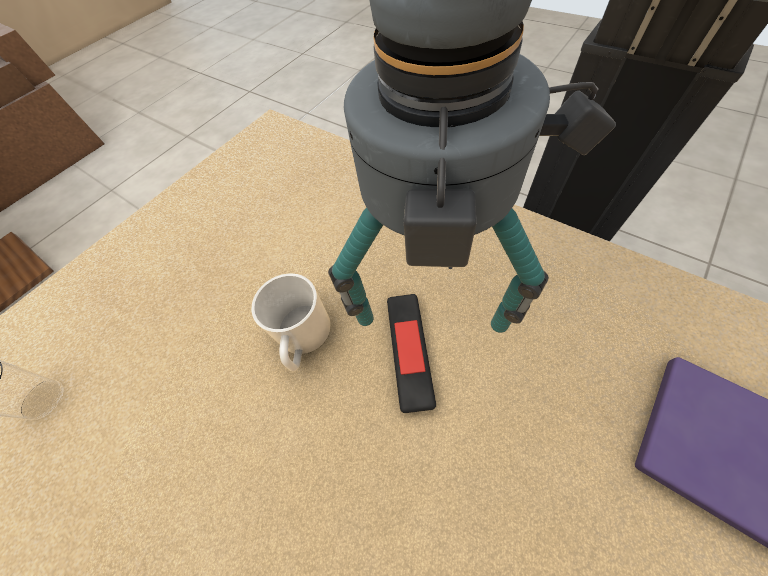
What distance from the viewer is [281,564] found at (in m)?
0.387

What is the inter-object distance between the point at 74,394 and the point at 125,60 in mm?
3428

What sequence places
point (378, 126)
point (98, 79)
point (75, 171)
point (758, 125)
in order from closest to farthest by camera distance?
point (378, 126), point (758, 125), point (75, 171), point (98, 79)

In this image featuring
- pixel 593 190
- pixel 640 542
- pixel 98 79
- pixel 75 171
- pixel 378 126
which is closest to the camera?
pixel 378 126

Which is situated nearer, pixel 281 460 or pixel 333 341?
pixel 281 460

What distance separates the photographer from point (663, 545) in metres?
0.365

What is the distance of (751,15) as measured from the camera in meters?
0.509

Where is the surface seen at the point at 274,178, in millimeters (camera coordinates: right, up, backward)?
(-238, 238, -726)

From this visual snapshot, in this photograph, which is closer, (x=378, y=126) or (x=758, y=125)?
(x=378, y=126)

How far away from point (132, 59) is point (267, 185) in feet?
10.418

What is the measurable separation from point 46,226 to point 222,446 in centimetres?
217.5

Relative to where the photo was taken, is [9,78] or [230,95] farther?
[230,95]

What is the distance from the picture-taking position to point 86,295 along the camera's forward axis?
61.2cm

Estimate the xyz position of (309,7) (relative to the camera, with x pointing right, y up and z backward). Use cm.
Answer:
(-65.3, 245.9, -293.1)

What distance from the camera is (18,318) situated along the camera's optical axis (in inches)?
23.61

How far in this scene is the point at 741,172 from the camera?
1.559 m

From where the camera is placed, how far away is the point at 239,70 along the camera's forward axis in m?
2.482

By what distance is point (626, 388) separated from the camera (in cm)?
44.8

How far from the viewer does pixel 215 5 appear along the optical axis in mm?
3149

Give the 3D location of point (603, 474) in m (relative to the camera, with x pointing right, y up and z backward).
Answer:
(0.264, -0.224, -0.402)

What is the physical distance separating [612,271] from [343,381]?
1.507 feet

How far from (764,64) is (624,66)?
235.9cm

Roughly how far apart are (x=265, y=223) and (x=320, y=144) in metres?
0.247
